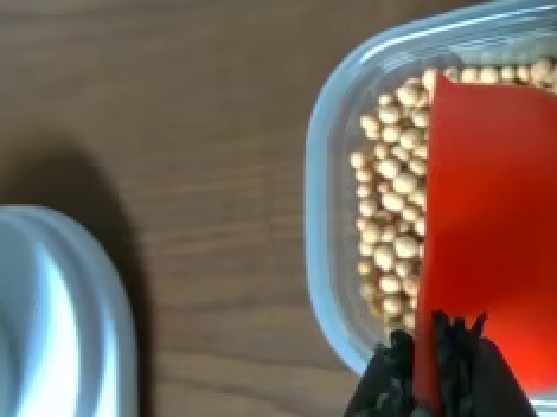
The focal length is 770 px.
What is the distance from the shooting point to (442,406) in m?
0.08

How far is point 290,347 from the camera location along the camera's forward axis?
33.9 centimetres

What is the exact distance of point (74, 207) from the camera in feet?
1.37

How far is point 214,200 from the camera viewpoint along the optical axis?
0.37m

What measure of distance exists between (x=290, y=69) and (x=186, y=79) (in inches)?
2.38

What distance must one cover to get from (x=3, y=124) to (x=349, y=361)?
29.1 cm

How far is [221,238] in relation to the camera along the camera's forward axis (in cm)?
36.4

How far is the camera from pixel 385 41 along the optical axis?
240 mm

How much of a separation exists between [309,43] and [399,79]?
102 mm

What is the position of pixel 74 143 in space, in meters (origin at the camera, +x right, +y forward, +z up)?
(-0.103, 0.422, 0.035)

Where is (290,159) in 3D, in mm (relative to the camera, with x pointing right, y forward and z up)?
(7, 346, 22)

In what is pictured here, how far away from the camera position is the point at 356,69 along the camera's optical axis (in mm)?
246

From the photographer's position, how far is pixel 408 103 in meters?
0.25

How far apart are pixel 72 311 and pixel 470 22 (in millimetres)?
221

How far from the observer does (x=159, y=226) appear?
1.263ft

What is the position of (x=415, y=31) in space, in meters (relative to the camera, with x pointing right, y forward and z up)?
(0.044, 0.236, 0.056)
